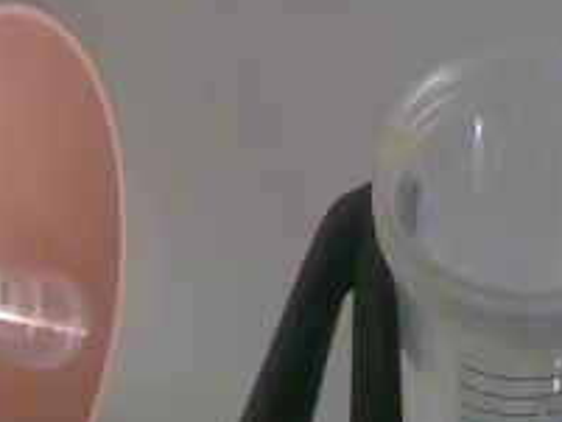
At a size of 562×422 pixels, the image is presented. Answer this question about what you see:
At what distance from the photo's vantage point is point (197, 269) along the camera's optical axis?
0.377 meters

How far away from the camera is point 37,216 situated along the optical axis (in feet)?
0.999

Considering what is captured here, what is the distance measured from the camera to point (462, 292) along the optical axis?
0.322 feet

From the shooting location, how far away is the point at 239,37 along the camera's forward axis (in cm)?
31.6

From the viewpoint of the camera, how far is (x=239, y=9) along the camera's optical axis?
0.311m

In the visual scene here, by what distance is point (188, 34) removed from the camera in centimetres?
32.0

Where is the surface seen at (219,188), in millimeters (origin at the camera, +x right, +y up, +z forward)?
(-21, 8, 352)

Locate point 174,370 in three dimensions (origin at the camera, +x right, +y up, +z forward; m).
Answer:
(-0.045, -0.071, 0.412)

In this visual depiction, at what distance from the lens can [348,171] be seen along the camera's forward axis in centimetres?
33.6

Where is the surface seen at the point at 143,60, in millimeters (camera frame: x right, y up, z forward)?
(-45, 52, 329)

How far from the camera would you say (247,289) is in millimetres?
377

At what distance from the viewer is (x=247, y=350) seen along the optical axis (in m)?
0.396
